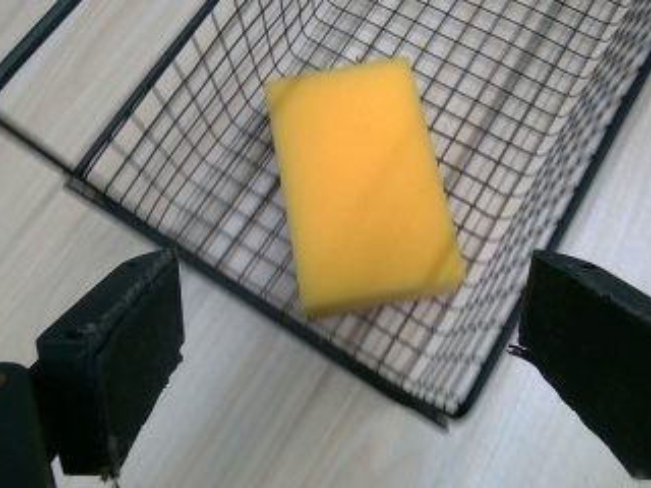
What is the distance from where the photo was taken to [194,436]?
7.77 inches

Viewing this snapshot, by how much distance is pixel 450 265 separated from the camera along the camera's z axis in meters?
0.18

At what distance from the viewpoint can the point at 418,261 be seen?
178mm

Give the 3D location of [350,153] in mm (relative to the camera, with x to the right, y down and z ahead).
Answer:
(11, -39, 189)

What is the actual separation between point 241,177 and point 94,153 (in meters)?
0.08

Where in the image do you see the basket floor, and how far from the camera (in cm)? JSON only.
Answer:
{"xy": [534, 112], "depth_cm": 23.5}

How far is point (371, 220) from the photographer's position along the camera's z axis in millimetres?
182

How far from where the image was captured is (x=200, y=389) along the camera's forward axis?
20.2 centimetres

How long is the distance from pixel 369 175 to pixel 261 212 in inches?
2.44

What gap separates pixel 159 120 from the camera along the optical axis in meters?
0.24

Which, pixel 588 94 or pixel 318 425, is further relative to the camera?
pixel 588 94

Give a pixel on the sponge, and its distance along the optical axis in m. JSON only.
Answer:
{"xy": [361, 184], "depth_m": 0.186}

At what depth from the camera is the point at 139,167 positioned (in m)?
0.23

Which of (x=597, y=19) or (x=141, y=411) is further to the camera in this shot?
(x=597, y=19)

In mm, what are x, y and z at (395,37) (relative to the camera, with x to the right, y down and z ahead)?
(39, -115, 246)

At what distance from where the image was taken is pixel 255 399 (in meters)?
0.20

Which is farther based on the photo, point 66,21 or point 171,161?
point 66,21

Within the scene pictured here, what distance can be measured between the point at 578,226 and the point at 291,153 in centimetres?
14.5

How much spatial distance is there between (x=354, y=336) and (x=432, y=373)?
39mm
